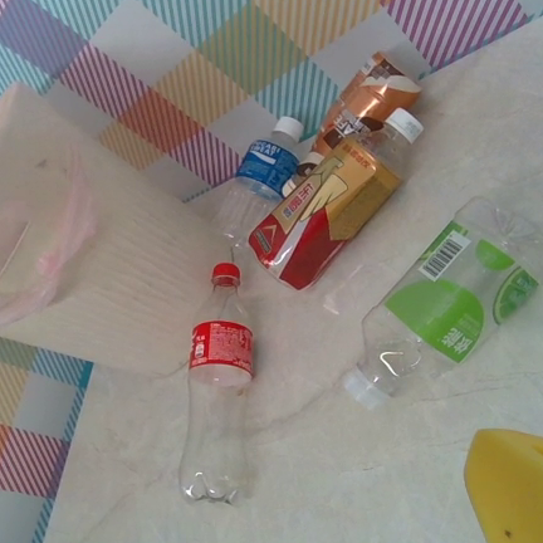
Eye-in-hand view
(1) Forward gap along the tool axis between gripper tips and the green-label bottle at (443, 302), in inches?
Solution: approximately 8.0 in
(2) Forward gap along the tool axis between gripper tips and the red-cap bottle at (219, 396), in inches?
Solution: approximately 12.1 in
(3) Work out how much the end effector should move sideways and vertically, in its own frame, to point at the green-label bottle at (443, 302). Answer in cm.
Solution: 14.4 cm to the right, 8.2 cm down
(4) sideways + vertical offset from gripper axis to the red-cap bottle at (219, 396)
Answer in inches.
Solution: 0.2 in to the right, 9.7 in down
